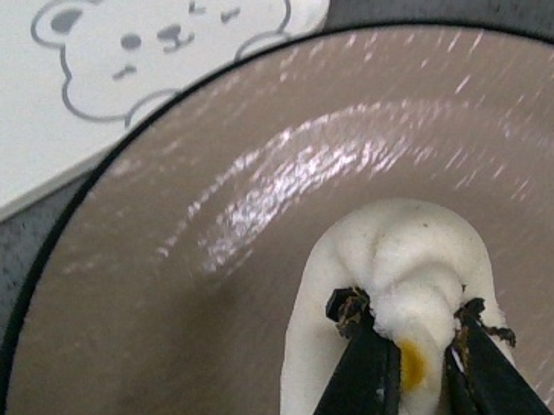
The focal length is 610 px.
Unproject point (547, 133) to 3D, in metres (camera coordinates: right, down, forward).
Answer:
(0.090, -0.025, 0.192)

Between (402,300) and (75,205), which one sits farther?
(75,205)

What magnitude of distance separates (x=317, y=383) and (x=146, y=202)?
0.10 m

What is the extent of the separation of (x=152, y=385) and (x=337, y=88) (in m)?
0.11

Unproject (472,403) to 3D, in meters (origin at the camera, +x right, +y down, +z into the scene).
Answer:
(0.024, 0.025, 0.074)

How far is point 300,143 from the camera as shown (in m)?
0.21

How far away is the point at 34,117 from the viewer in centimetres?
28.0

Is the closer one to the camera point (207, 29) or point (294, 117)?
point (294, 117)

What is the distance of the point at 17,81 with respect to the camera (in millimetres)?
295

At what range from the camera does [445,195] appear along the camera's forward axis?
0.20 m

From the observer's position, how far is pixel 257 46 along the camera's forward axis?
0.947 feet

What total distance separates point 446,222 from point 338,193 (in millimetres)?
107

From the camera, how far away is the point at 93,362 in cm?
17.0

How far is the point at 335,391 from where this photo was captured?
0.07m

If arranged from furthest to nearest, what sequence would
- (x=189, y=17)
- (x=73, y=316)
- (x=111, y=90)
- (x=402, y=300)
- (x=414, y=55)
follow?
(x=189, y=17) > (x=111, y=90) > (x=414, y=55) > (x=73, y=316) > (x=402, y=300)

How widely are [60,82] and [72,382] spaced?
0.556 feet

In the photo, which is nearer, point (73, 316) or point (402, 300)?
point (402, 300)

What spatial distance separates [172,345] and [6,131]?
0.15 metres

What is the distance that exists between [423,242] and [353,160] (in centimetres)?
11.5

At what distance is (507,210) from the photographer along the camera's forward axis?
0.19m

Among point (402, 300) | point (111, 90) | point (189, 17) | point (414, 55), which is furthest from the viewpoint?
point (189, 17)

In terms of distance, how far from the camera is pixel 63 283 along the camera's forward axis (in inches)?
6.94

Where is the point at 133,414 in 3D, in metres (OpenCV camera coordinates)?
(-0.037, 0.055, 0.167)
